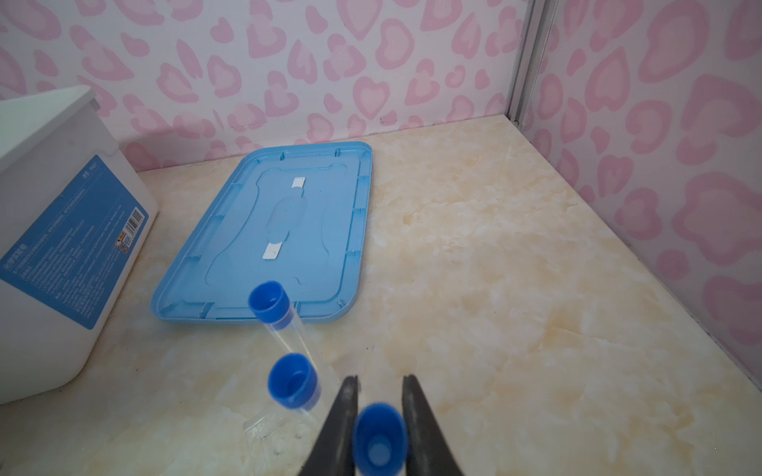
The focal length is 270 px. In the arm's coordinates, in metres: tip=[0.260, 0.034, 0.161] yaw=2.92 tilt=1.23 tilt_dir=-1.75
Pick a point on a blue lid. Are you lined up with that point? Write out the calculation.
Blue lid: at (379, 435)
Spot straight below the gripper: (400, 454)
Error right in the picture ~ 0.002 m
Error up in the picture ~ -0.015 m (measured in the arm's xy plane; from this camera angle, the point appears above the landing spot)
Picture right, in the arm's axes = (cos(yaw), sin(yaw)) = (cos(2.92), sin(2.92)) = (-0.976, 0.220)
Picture up, in the arm's axes = (-sin(yaw), cos(yaw)) = (-0.220, -0.976)
Move = error right * picture right + error up * picture up = 0.002 * (-0.976, 0.220) + (-0.015) * (-0.220, -0.976) = (0.001, 0.015) m
Goal = tip + move = (0.260, 0.034) + (0.001, 0.015) = (0.261, 0.049) m
Length of the move = sqrt(0.001**2 + 0.015**2) = 0.015 m
Lined up (within 0.02 m)? 0.015 < 0.02, so yes
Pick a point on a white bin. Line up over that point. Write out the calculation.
White bin: at (77, 205)
Spot straight below the gripper: (400, 454)
Error right in the picture ~ -0.342 m
Error up in the picture ~ 0.208 m
Picture right, in the arm's axes = (cos(yaw), sin(yaw)) = (cos(2.92), sin(2.92)) = (-0.976, 0.220)
Picture up, in the arm's axes = (-sin(yaw), cos(yaw)) = (-0.220, -0.976)
Move = error right * picture right + error up * picture up = -0.342 * (-0.976, 0.220) + 0.208 * (-0.220, -0.976) = (0.288, -0.278) m
Goal = tip + move = (0.260, 0.034) + (0.288, -0.278) = (0.548, -0.244) m
Length of the move = sqrt(0.288**2 + (-0.278)**2) = 0.400 m
Lined up to begin with (within 0.02 m)? 0.400 >= 0.02, so no
